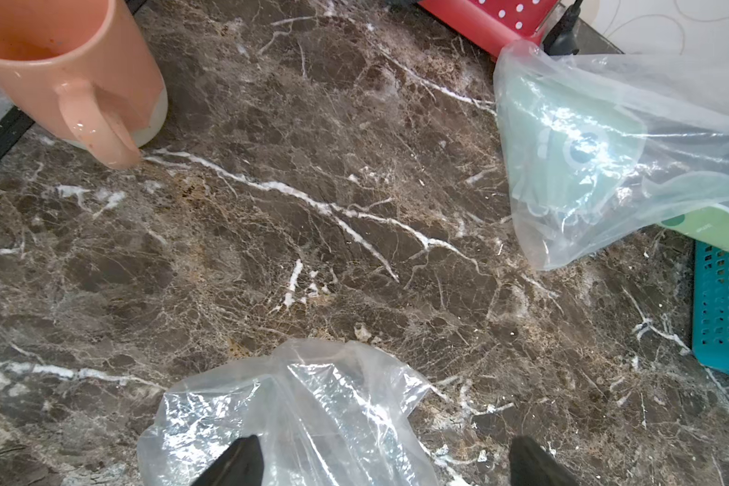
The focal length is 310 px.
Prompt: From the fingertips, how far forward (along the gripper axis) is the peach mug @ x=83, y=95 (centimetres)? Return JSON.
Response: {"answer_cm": 13.7}

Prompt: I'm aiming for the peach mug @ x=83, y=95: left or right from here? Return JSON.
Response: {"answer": "left"}

